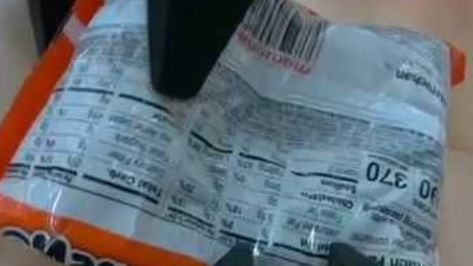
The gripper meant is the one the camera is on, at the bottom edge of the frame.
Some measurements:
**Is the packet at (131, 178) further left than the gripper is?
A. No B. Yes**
B. Yes

